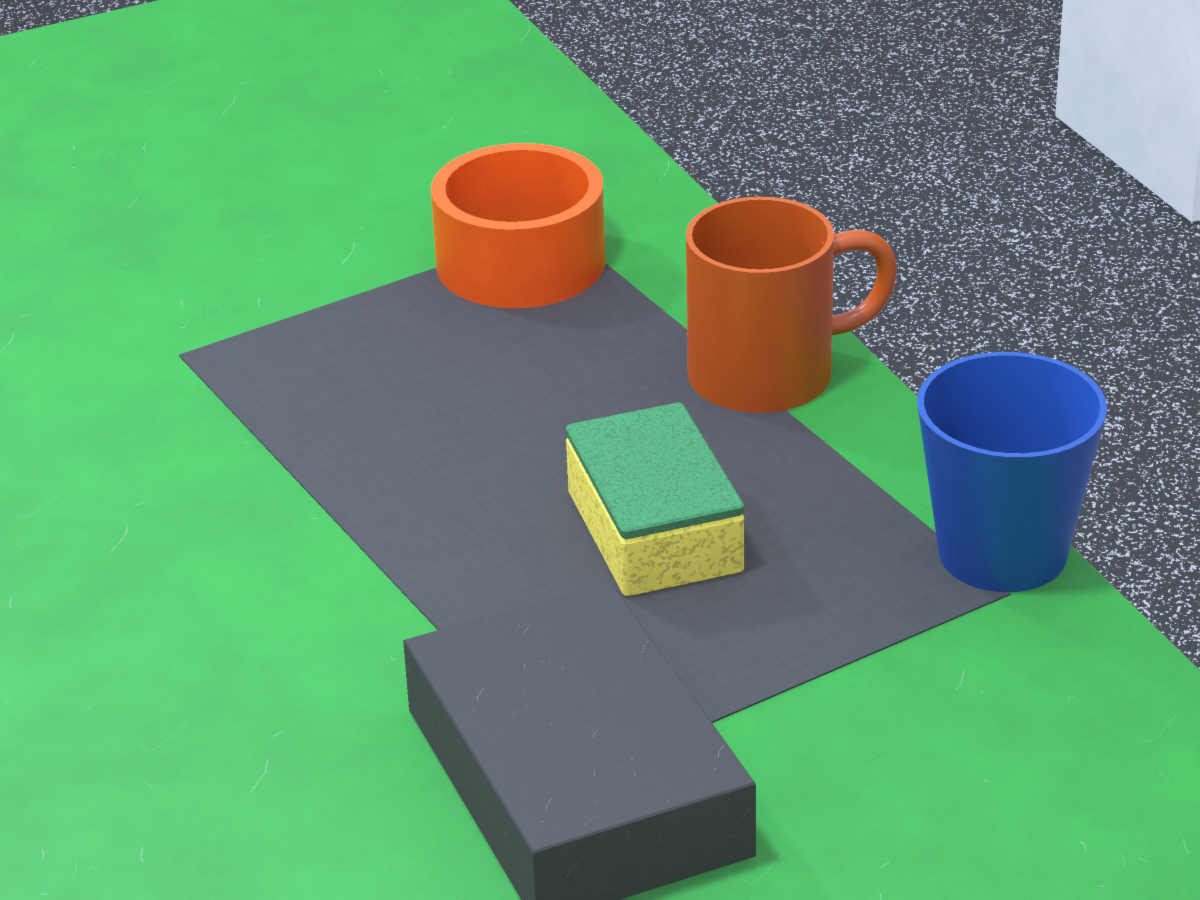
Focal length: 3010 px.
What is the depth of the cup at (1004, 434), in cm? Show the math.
True size ≈ 10.8 cm
Endpoints: (964, 582), (1026, 353)
Size in the image = √((1026 - 964)² + (582 - 353)²) = 237 px
Depth = focal length × true size / size in the image = 3010 × 10.8 / 237 = 137.2 cm
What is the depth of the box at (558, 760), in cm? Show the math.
True size ≈ 10.3 cm
Endpoints: (470, 812), (684, 686)
Size in the image = √((684 - 470)² + (812 - 686)²) = 248 px
Depth = focal length × true size / size in the image = 3010 × 10.3 / 248 = 125.0 cm
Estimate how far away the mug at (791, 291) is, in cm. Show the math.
True size ≈ 10.4 cm
Endpoints: (791, 200), (791, 408)
Size in the image = 408 - 200 = 208 px
Depth = focal length × true size / size in the image = 3010 × 10.4 / 208 = 150.5 cm
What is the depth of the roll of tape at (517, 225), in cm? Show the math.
True size ≈ 8.9 cm
Endpoints: (434, 228), (603, 222)
Size in the image = √((603 - 434)² + (228 - 222)²) = 169 px
Depth = focal length × true size / size in the image = 3010 × 8.9 / 169 = 158.5 cm
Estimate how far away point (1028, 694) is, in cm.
130.9
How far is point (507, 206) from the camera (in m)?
1.638
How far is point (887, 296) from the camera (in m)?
1.514
